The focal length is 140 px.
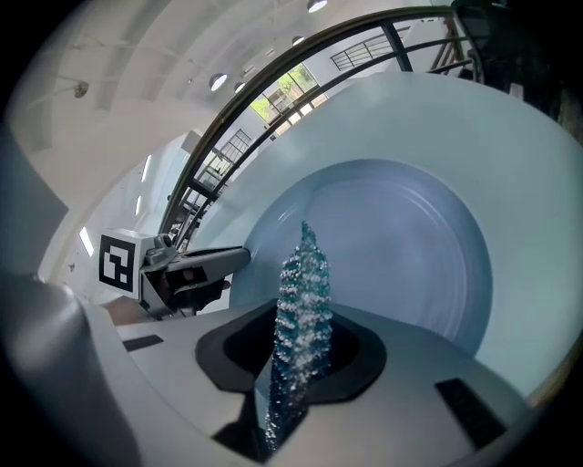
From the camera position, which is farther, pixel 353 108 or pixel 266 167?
pixel 266 167

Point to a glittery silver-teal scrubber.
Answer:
[302, 301]

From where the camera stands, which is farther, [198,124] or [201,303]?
[198,124]

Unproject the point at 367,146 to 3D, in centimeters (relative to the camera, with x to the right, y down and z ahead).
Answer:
(12.4, -14.3, 19.2)

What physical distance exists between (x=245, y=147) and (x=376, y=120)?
6.49 metres

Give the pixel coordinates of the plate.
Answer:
(402, 246)

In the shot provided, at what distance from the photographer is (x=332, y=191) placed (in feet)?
0.56

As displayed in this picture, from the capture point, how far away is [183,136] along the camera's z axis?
3.33 metres

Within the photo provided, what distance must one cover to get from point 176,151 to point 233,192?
584.8 centimetres

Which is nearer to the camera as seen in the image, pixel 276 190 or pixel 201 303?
pixel 201 303

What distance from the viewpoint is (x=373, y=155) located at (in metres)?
0.17

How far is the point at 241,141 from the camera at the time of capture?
5.15 meters

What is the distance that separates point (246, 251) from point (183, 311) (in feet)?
0.41

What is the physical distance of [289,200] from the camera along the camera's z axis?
19.6cm

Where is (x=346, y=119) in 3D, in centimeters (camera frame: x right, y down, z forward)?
(13.1, -27.5, 27.1)

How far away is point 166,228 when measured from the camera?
3.213 feet

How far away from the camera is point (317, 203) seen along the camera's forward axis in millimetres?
180

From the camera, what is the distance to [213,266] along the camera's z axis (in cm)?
15.5

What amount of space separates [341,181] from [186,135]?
5.93 metres
